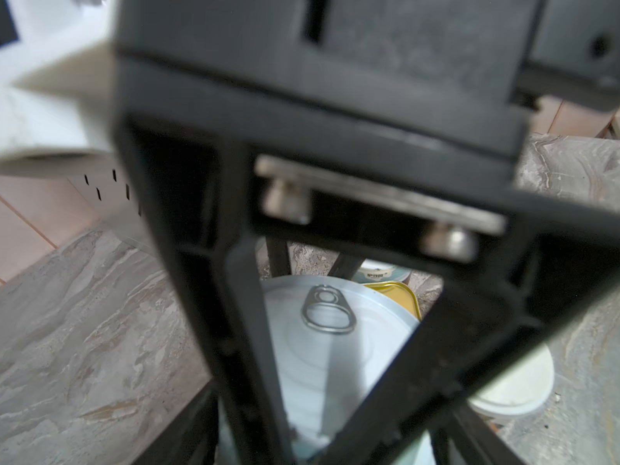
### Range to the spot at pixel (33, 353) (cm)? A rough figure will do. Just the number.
28

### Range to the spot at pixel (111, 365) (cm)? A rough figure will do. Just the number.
26

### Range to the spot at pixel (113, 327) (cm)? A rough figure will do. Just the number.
29

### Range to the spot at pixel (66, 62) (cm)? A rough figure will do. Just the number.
6

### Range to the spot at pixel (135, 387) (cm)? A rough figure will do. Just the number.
24

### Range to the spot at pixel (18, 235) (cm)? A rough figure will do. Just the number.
40

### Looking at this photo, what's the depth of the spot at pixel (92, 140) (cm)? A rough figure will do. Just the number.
7

